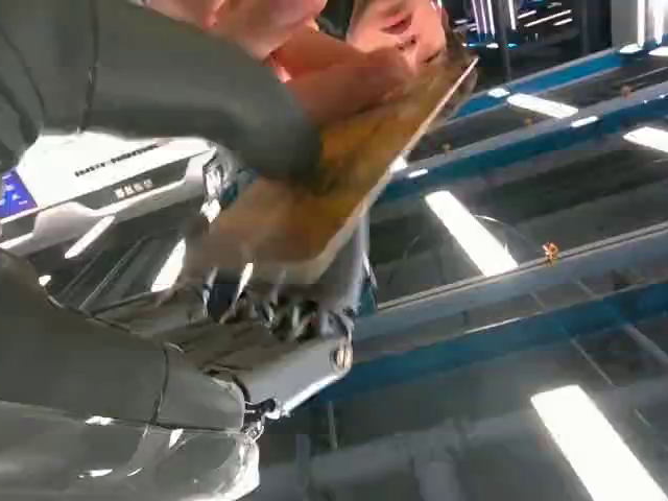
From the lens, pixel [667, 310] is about 7.3 feet away.
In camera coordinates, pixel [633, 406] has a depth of 6.2 feet.
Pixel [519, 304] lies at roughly 8.5 feet from the camera.
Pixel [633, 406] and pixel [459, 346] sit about 2.5 feet from each other.
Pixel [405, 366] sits 8.0 feet from the camera.
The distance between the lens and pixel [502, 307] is 8.5 feet.
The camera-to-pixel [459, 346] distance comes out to 7.8 feet.
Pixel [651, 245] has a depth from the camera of 7.9 feet.
